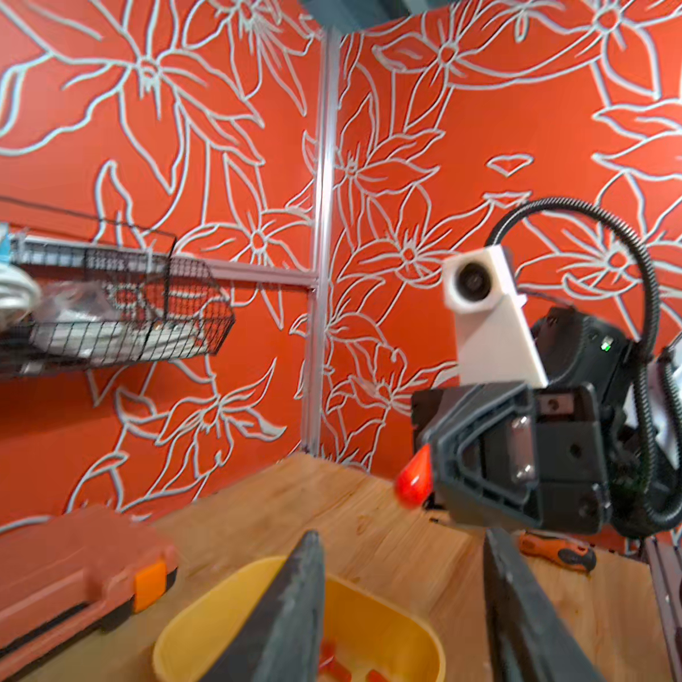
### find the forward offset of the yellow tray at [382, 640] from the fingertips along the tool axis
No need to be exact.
Close to 15 cm.

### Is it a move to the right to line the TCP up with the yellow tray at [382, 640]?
no

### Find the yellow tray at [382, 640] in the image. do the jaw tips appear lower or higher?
The jaw tips are higher in the image.

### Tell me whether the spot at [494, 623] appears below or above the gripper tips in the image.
In the image, the spot at [494, 623] is below the gripper tips.

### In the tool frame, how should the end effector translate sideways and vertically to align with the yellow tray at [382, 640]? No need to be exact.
It's 2 cm left and 35 cm down.

